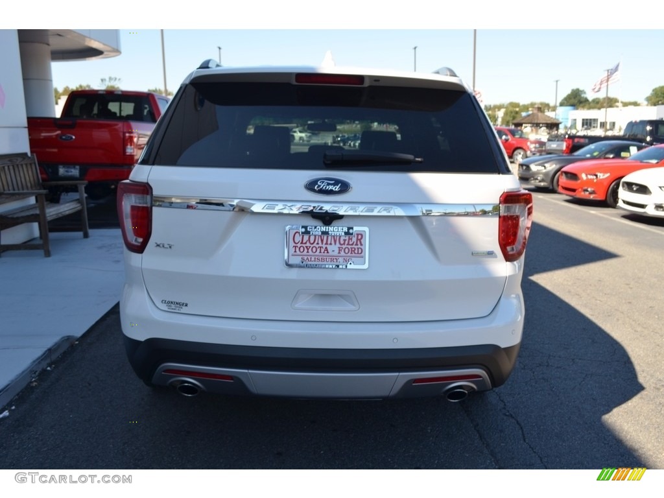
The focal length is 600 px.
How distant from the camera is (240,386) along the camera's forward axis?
2.75 m

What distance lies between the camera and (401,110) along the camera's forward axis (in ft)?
9.73

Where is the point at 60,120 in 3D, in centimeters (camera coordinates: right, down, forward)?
(-429, -204, 952)

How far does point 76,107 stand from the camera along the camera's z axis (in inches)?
469

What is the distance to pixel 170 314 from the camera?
2.78m

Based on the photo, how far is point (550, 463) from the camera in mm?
3104

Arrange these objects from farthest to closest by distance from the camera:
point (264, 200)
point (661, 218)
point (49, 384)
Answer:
point (661, 218)
point (49, 384)
point (264, 200)

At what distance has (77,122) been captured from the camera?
9398 millimetres

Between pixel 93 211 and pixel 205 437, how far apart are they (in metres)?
9.58

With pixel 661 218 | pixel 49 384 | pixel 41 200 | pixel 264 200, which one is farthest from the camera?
pixel 661 218

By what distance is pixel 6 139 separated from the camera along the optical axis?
308 inches

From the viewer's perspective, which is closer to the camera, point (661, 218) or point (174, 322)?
point (174, 322)

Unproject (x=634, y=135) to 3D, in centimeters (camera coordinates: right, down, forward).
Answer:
(1130, -423, 2248)

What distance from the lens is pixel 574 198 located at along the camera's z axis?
15.2 metres

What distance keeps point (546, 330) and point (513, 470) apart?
7.67ft

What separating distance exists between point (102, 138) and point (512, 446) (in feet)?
27.1

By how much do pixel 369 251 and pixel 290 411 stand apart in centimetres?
144

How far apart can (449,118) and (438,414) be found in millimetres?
1785

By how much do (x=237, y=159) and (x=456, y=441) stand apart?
194 cm

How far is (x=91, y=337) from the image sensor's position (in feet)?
15.8

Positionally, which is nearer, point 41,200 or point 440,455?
point 440,455

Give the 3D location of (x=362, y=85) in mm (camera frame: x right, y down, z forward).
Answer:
(150, -795, 2936)

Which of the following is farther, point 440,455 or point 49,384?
point 49,384
